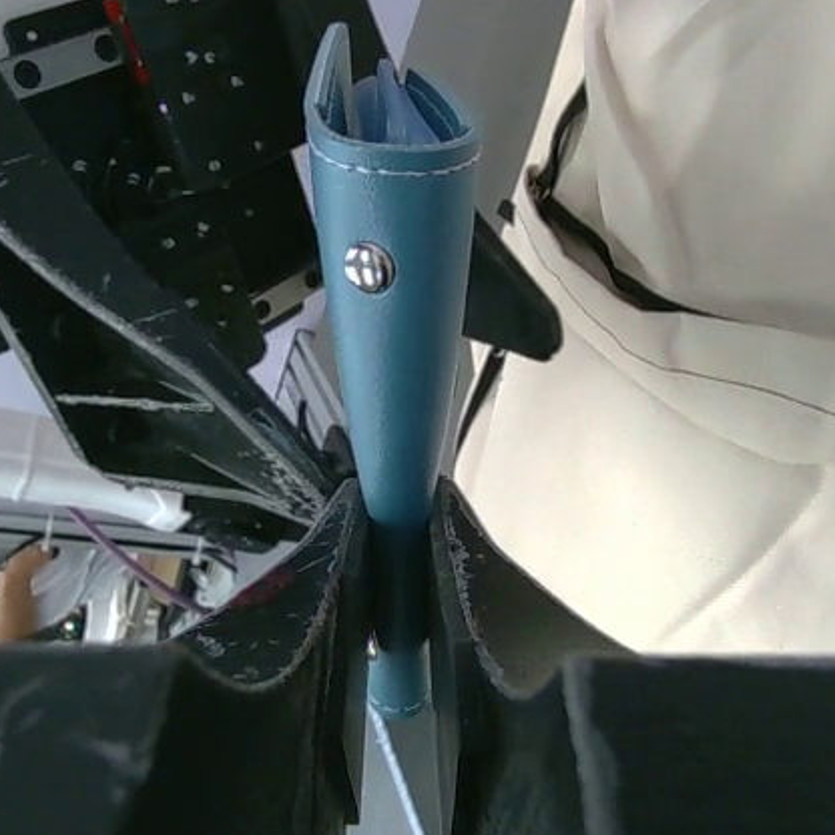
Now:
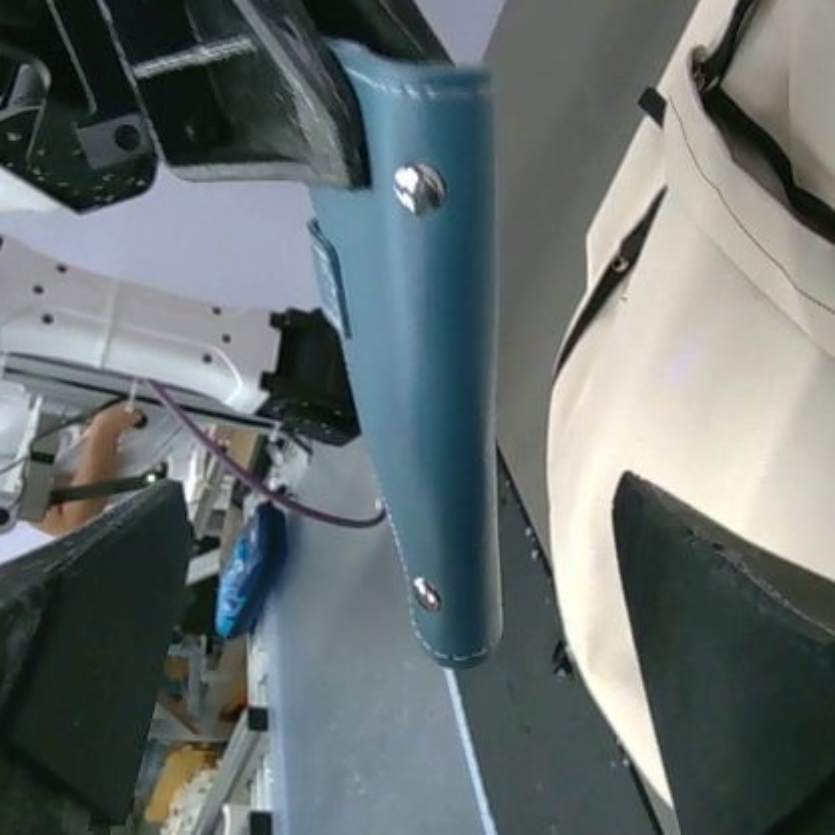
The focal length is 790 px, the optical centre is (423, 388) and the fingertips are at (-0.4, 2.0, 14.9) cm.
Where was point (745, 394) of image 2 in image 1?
[603, 443]
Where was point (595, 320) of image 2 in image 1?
[483, 401]
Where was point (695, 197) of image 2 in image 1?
[544, 285]
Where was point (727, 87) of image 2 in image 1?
[557, 194]
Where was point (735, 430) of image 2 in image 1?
[599, 475]
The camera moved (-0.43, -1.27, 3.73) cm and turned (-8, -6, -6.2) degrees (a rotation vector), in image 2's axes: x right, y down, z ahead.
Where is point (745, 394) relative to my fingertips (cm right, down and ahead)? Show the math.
Match in image 1: (603, 443)
Lens distortion: small
Without the rotation = (603, 443) rotated by (8, 6, 6.2) degrees = (691, 357)
Shift in x = 691 − 745 = -54 px
Pixels from centre = 691 − 423 = 268 px
Depth = (focal length × move right − pixels from centre × move ahead) ÷ shift = (790 × (-0.43) − 268 × 3.73) ÷ (-54) = (-339.7 − 999.64) ÷ (-54) = -1339.34 ÷ (-54) = 24.8 cm
Right of the camera = (x − centre x) × depth ÷ focal length = (745 − 423) × 24.8 ÷ 790 = 10.1 cm
Down from the camera = (y − centre y) × depth ÷ focal length = (394 − 388) × 24.8 ÷ 790 = 0.2 cm
Offset = (right, down, depth) − fingertips = (10.1, 0.2, 24.8) − (-0.4, 2.0, 14.9) = (10.5, -1.8, 9.9) cm
Between the fingers? no
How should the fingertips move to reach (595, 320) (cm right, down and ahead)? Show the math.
Match in image 1: (483, 401)
Lens distortion: small
Without the rotation = (483, 401) rotated by (8, 6, 6.2) degrees = (572, 301)
Shift in x = 572 − 595 = -23 px
Pixels from centre = 572 − 423 = 149 px
Depth = (focal length × move right − pixels from centre × move ahead) ÷ shift = (790 × (-0.43) − 149 × 3.73) ÷ (-23) = (-339.7 − 555.77) ÷ (-23) = -895.47 ÷ (-23) = 38.9 cm
Right of the camera = (x − centre x) × depth ÷ focal length = (595 − 423) × 38.9 ÷ 790 = 8.5 cm
Down from the camera = (y − centre y) × depth ÷ focal length = (320 − 388) × 38.9 ÷ 790 = -3.3 cm
Offset = (right, down, depth) − fingertips = (8.5, -3.3, 38.9) − (-0.4, 2.0, 14.9) = (8.9, -5.3, 24.0) cm
Between the fingers? no
